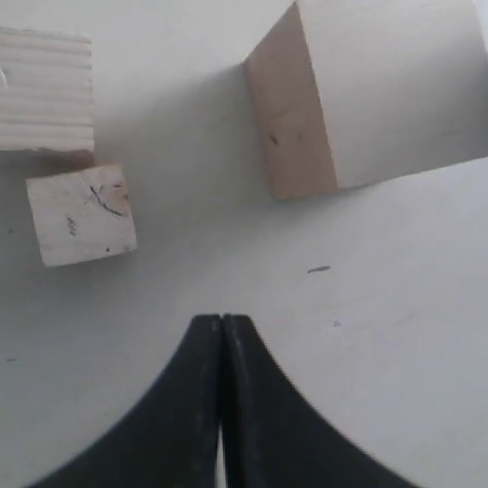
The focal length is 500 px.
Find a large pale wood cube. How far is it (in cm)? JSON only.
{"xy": [372, 86], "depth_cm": 18.0}
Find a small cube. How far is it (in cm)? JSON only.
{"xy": [80, 210], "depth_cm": 21.6}
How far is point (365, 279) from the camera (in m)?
0.290
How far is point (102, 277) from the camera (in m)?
0.255
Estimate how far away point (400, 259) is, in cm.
29.5
